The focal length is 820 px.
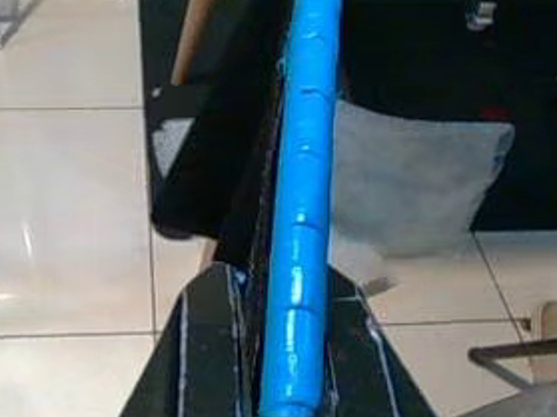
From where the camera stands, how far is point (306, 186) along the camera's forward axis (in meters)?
0.091

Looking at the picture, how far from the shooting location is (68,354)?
1.179 metres

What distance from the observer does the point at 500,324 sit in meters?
1.313

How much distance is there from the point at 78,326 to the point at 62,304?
0.181ft

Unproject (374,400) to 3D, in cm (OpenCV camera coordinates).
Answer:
(0.9, 1.8, 7.8)

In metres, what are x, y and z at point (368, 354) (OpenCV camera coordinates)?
(0.009, 0.015, 0.084)

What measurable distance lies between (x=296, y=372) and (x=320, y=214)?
0.061ft

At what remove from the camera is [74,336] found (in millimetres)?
1214

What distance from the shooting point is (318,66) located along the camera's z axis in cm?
10.1

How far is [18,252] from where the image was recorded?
1335 millimetres

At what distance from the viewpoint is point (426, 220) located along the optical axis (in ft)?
4.422

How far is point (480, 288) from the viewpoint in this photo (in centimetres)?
136.2

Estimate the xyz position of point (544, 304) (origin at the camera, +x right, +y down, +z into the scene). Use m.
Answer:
(0.415, 0.150, 1.327)

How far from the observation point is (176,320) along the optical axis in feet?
0.296
